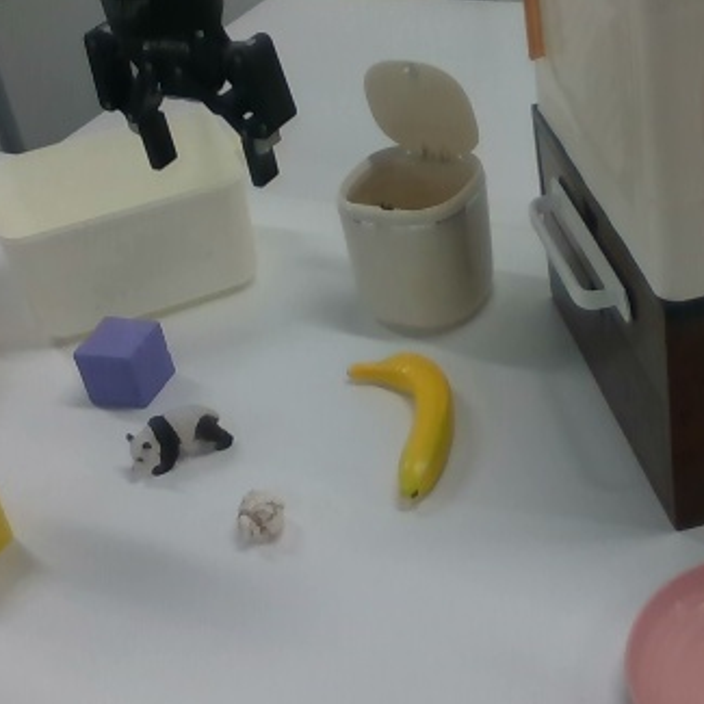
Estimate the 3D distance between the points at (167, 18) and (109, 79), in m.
0.10
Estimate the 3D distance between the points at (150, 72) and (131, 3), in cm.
6.2
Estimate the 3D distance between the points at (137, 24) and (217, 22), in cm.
5.1
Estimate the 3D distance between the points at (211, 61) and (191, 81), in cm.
2.0
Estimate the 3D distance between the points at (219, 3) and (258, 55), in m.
0.04
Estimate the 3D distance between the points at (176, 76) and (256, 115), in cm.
5.9
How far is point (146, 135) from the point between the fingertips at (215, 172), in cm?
5.4
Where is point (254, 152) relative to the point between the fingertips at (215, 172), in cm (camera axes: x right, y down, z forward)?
3.3, -0.9, -4.4
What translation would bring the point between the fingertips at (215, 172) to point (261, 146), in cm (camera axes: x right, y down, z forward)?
3.8, -1.3, -4.9
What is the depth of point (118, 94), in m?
0.91
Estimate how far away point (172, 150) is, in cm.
93.4
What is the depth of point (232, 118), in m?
0.85
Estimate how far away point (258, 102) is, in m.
0.83
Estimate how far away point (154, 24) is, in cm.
81.1
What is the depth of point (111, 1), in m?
0.81
